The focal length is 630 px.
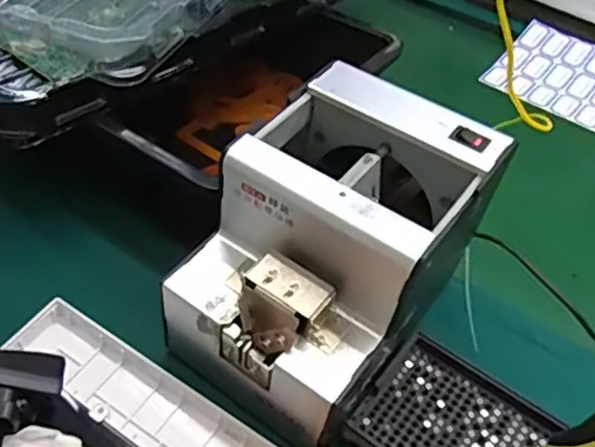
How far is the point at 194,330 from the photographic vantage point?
0.38 m

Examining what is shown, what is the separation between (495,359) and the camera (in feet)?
1.47

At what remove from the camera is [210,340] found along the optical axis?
1.227 ft

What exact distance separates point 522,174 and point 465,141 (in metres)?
0.51

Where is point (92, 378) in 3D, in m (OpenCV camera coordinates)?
(-0.139, 0.104, 0.401)

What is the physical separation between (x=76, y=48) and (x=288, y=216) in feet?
0.85

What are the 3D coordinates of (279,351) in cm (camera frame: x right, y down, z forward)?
(-1.2, 7.2, 34.6)

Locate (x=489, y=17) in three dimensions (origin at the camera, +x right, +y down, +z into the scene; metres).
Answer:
(0.235, -0.257, 0.845)

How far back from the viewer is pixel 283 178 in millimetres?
348

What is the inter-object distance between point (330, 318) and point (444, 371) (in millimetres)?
113

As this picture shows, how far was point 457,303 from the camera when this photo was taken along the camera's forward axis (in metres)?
0.47

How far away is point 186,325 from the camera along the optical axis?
0.38 m

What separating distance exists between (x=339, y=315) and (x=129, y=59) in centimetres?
25.5

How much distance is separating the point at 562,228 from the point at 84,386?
0.68 m

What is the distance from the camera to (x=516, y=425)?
0.41 metres

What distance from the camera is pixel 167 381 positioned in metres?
0.40

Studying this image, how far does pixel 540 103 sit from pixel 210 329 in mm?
499

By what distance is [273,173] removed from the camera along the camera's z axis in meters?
0.35
